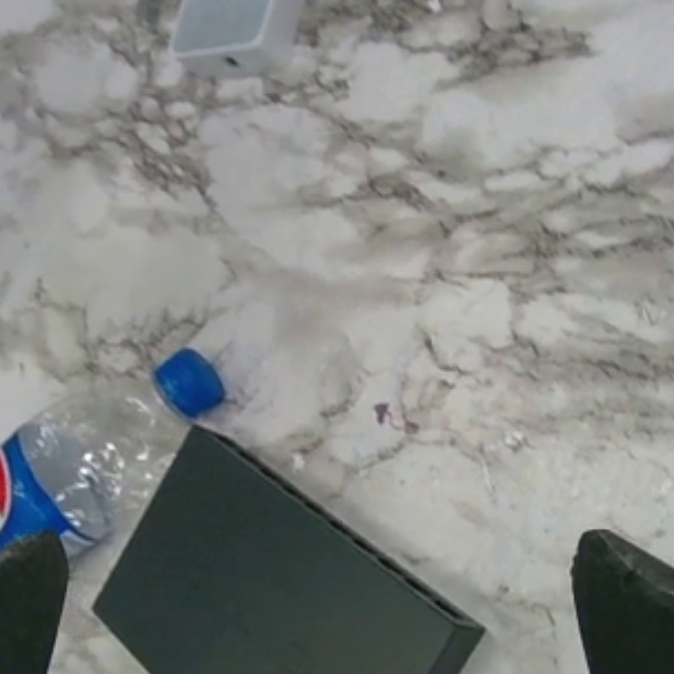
Q1. Pick right or left: which side of the blue cap at 187,377 is the bottle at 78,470 on in the image?
1: right 2: left
A1. 2

Q2. Estimate the width of the blue cap at 187,377: is it below 1 cm?
1: No 2: Yes
A2. 1

